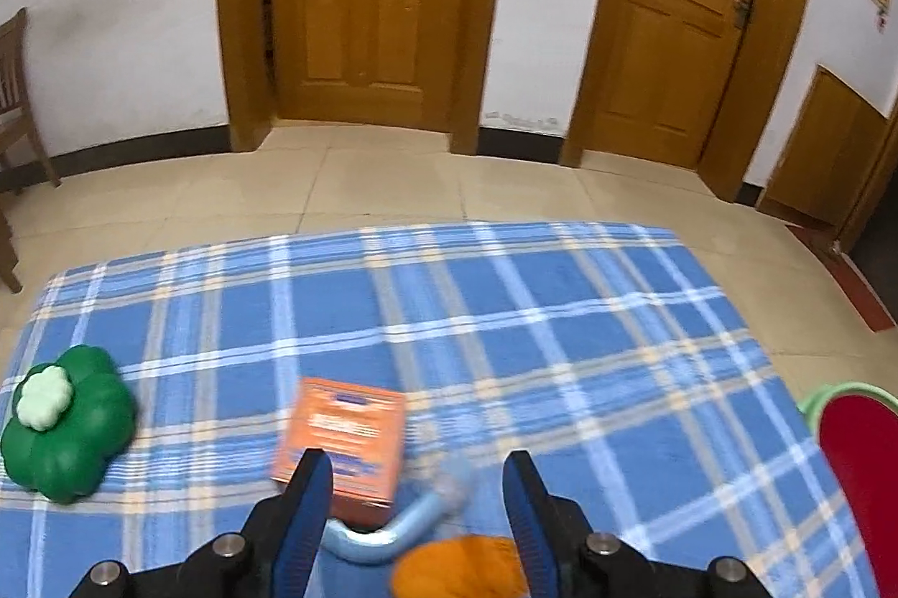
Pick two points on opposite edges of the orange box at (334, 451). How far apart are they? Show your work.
Real span ≈ 4.6 cm
Opposite edges: (280, 442), (399, 463)
Apparent span = √((399 − 280)² + (463 − 442)²) = 121 px
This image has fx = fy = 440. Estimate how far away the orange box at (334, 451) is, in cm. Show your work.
Depth = focal length × real span / apparent span = 440 × 4.6 / 121 = 16.7 cm
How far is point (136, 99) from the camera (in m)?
1.316
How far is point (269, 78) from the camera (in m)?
1.609
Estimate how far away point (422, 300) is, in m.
0.276
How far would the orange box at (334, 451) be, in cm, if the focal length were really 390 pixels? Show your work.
Depth = focal length × real span / apparent span = 390 × 4.6 / 121 = 14.8 cm
